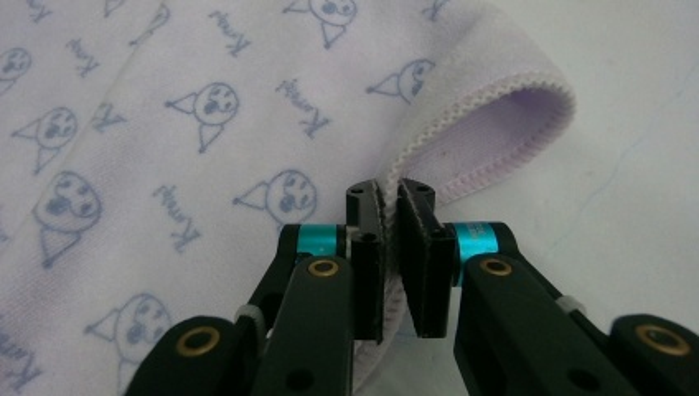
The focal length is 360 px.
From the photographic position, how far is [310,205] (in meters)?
0.116

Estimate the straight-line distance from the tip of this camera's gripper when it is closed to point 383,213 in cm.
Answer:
2.1

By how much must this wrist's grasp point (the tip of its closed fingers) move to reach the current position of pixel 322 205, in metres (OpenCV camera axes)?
(-0.017, -0.004, -0.002)

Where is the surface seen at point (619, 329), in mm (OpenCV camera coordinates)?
(43, 21, 56)

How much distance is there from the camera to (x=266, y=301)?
0.073 m

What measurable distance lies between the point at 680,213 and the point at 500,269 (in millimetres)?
75

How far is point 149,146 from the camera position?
5.50 inches

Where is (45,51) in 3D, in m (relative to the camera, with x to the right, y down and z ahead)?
(-0.146, -0.070, 0.171)

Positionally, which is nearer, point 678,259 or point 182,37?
point 678,259

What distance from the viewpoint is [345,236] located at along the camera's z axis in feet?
0.274

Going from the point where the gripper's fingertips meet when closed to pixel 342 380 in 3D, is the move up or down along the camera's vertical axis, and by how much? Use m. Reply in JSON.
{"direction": "down", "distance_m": 0.018}

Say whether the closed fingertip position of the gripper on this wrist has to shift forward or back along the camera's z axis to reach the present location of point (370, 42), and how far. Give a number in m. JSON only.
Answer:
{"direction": "forward", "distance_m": 0.029}

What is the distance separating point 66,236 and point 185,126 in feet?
0.192

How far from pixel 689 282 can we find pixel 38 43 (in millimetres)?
275

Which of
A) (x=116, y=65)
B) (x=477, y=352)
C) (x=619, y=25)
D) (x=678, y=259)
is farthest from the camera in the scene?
(x=116, y=65)

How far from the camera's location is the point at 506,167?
96 mm

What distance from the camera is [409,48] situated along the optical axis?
12.5cm

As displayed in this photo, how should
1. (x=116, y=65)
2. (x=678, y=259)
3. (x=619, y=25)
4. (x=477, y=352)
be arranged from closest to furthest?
(x=477, y=352) < (x=678, y=259) < (x=619, y=25) < (x=116, y=65)

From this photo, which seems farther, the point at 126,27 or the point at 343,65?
the point at 126,27

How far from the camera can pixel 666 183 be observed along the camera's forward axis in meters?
0.107

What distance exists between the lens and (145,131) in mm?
143

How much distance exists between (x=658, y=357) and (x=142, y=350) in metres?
0.126

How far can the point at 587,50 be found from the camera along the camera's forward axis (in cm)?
12.8

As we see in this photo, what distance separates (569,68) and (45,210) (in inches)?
7.90

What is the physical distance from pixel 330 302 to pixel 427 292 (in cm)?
2.4

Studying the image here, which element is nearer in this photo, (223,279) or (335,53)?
(223,279)

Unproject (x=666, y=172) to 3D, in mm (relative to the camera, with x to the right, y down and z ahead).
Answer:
(97, -8, 108)
